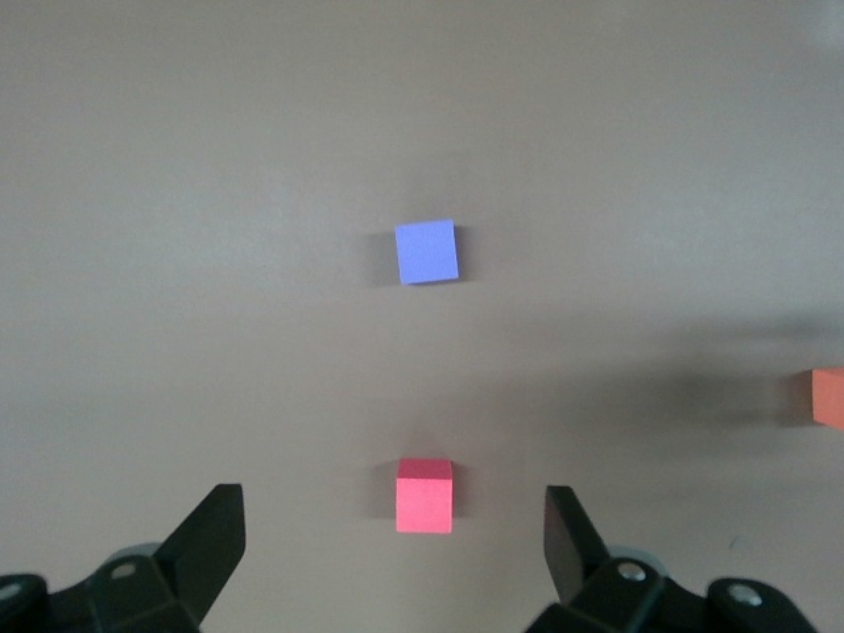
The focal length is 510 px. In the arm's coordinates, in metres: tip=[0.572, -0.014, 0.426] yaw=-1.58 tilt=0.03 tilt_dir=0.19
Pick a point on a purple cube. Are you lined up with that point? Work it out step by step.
Purple cube: pixel (426, 249)
Going straight down, the gripper lands at: (420, 352)
Gap right in the image ≈ 0.011 m
Gap up in the image ≈ 0.113 m
Image right, in the arm's axes = (cos(yaw), sin(yaw)) = (cos(-1.58), sin(-1.58)) = (-0.009, -1.000)
Image up, in the arm's axes = (-sin(yaw), cos(yaw)) = (1.000, -0.009)
Move = gap right × image right + gap up × image up = 0.011 × (-0.009, -1.000) + 0.113 × (1.000, -0.009) = (0.113, -0.012) m
Target = tip + move = (0.572, -0.014) + (0.113, -0.012) = (0.685, -0.026) m
Distance to move = √(0.113² + (-0.012)²) = 0.114 m
Lined up (within 0.02 m)? 0.114 ≥ 0.02, so no
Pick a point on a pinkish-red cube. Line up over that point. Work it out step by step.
Pinkish-red cube: pixel (423, 493)
Going straight down, the gripper lands at: (420, 352)
Gap right in the image ≈ 0.002 m
Gap up in the image ≈ -0.149 m
Image right, in the arm's axes = (cos(yaw), sin(yaw)) = (cos(-1.58), sin(-1.58)) = (-0.009, -1.000)
Image up, in the arm's axes = (-sin(yaw), cos(yaw)) = (1.000, -0.009)
Move = gap right × image right + gap up × image up = 0.002 × (-0.009, -1.000) + (-0.149) × (1.000, -0.009) = (-0.149, -0.001) m
Target = tip + move = (0.572, -0.014) + (-0.149, -0.001) = (0.423, -0.015) m
Distance to move = √((-0.149)² + (-0.001)²) = 0.149 m
Already lined up (within 0.02 m)? 0.149 ≥ 0.02, so no
